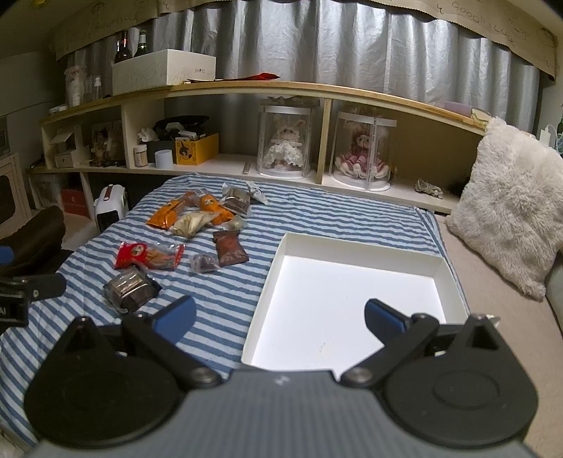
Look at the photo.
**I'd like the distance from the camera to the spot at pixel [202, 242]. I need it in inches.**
~20.1 in

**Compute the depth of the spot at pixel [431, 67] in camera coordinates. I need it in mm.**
~708 mm

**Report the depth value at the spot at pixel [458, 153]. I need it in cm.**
~80.9 cm

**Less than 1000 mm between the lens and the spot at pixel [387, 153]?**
yes

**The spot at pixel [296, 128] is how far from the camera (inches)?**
~28.9 in

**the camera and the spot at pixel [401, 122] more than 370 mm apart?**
yes

